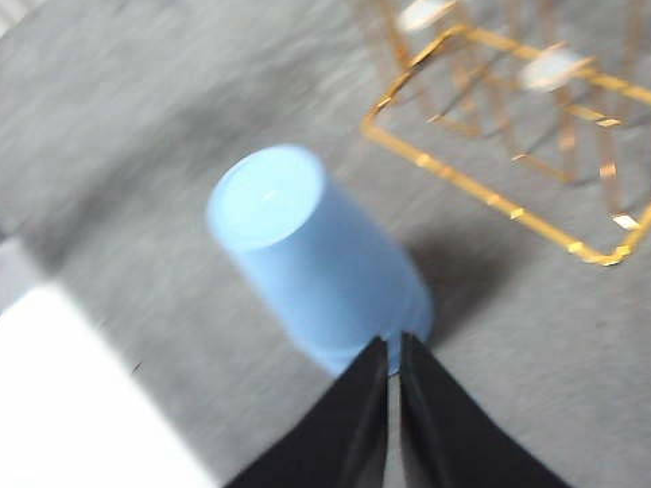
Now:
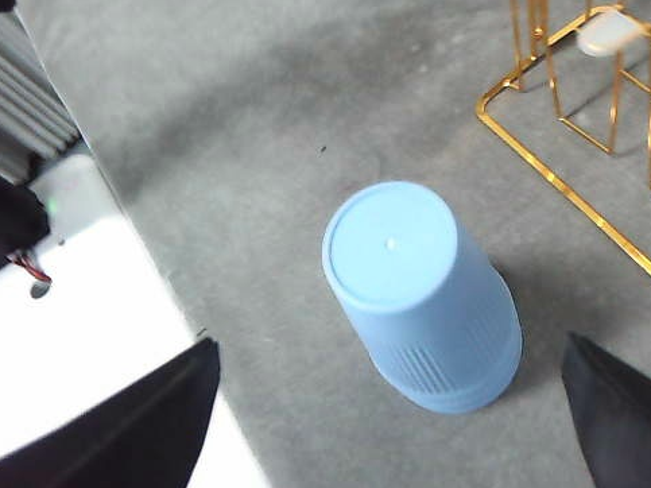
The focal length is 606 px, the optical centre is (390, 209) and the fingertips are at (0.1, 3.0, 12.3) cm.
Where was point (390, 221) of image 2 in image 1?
[266, 178]
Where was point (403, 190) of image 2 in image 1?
[275, 155]
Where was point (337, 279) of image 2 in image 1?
[228, 234]
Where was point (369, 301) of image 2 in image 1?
[253, 239]
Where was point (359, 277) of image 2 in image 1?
[245, 227]
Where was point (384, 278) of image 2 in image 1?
[266, 222]
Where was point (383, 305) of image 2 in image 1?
[265, 241]
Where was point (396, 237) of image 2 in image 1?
[272, 189]
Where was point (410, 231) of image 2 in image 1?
[283, 181]
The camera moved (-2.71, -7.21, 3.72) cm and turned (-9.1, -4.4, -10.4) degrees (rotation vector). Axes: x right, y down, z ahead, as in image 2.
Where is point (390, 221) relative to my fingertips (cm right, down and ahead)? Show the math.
Same point in image 1: (266, 178)
Lens distortion: small
Without the rotation = (266, 178) rotated by (9.1, 4.4, 10.4) degrees = (328, 63)
Disparity in y = 63 - 221 = -158 px
Pixels from centre = 63 - 209 = -146 px
Depth = (focal length · move down - pixels from centre · move ahead) / disparity = (606 · (-7.21) - (-146) · 3.72) / (-158) = (-4369.26 - (-543.12)) / (-158) = -3826.14 / (-158) = 24.2 cm
Right of the camera = (x - centre x) · depth / focal length = (390 - 390) · 24.2 / 606 = 0.0 cm
Down from the camera = (y - centre y) · depth / focal length = (221 - 209) · 24.2 / 606 = 0.5 cm
From the fingertips = (right, down, depth) - fingertips = (0.0, 0.5, 24.2) - (0.1, 3.0, 12.3) = (-0.1, -2.5, 11.9) cm
Would the fingertips close on that exact spot? no
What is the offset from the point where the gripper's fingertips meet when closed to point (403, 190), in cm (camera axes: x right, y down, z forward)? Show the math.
Same point in image 1: (275, 155)
Lens distortion: small
Without the rotation = (275, 155) rotated by (9.1, 4.4, 10.4) degrees = (340, 41)
Disparity in y = 41 - 190 = -149 px
Pixels from centre = 41 - 209 = -168 px
Depth = (focal length · move down - pixels from centre · move ahead) / disparity = (606 · (-7.21) - (-168) · 3.72) / (-149) = (-4369.26 - (-624.96)) / (-149) = -3744.3 / (-149) = 25.1 cm
Right of the camera = (x - centre x) · depth / focal length = (403 - 390) · 25.1 / 606 = 0.5 cm
Down from the camera = (y - centre y) · depth / focal length = (190 - 209) · 25.1 / 606 = -0.8 cm
From the fingertips = (right, down, depth) - fingertips = (0.5, -0.8, 25.1) - (0.1, 3.0, 12.3) = (0.4, -3.8, 12.8) cm
Would the fingertips close on that exact spot? no
